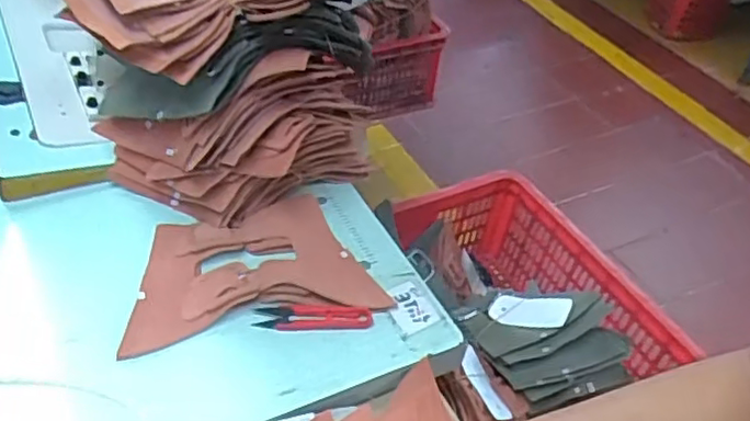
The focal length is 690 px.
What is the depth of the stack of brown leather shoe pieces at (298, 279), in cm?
64.0
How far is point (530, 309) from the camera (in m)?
0.90
